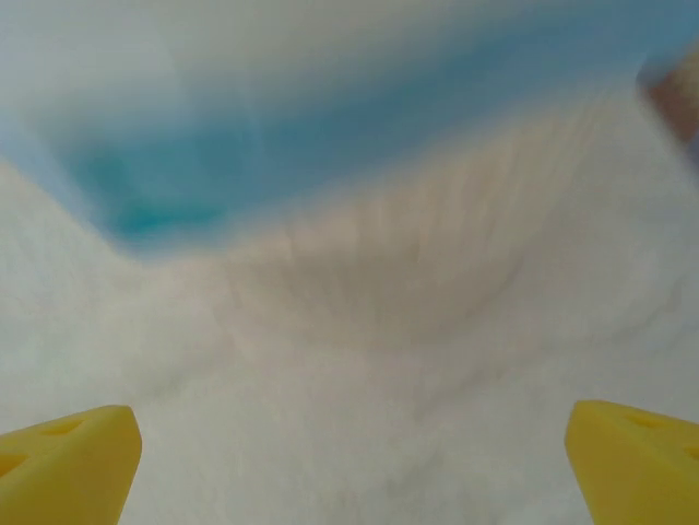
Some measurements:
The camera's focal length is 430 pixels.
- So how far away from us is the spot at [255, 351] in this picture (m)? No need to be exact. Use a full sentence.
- In camera coordinates, the spot at [255, 351] has a depth of 0.26m.
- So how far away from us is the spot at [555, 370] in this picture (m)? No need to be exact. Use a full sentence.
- In camera coordinates, the spot at [555, 370] has a depth of 0.23m.
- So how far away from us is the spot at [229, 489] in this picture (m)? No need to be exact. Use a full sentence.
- In camera coordinates, the spot at [229, 489] has a depth of 0.23m.
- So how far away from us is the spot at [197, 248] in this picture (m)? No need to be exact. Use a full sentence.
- In camera coordinates, the spot at [197, 248] has a depth of 0.30m.
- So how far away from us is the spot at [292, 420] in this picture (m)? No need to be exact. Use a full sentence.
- In camera coordinates, the spot at [292, 420] has a depth of 0.24m.
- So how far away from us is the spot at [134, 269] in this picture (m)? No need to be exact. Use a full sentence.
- In camera coordinates, the spot at [134, 269] has a depth of 0.30m.
